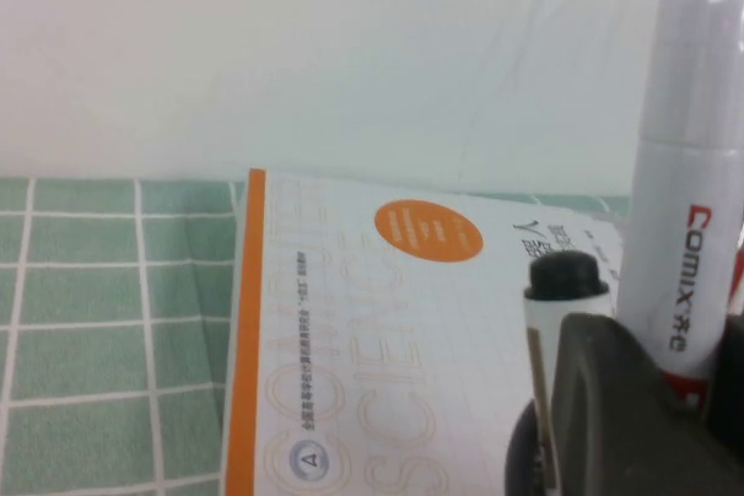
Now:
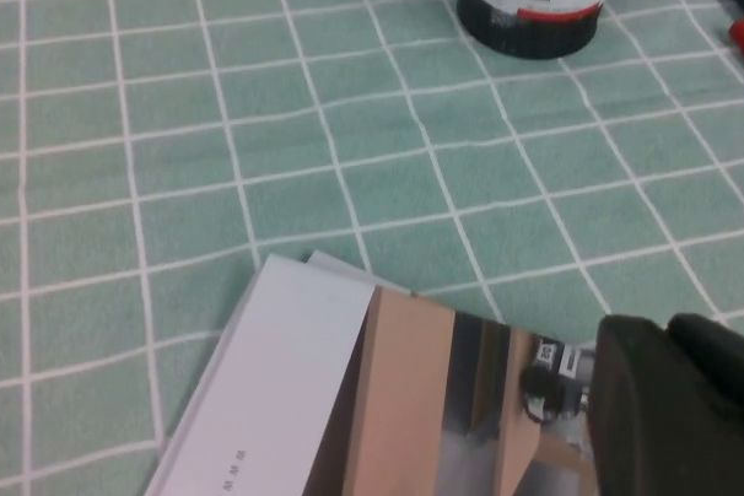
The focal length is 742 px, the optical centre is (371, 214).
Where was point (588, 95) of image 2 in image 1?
out of view
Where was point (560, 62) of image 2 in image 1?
out of view
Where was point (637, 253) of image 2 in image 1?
out of view
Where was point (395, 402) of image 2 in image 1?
out of view
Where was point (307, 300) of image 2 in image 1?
out of view
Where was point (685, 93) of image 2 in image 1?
out of view
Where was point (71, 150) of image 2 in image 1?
out of view
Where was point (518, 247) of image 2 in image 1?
out of view
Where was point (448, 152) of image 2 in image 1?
out of view
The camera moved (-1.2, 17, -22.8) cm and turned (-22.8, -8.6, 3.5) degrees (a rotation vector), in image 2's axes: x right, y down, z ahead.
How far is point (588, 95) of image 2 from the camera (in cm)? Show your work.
Match in image 1: out of view, so can't triangulate
Depth ≈ 41.8 cm
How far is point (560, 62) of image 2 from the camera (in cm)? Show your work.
Match in image 1: out of view, so can't triangulate
Depth ≈ 43.3 cm
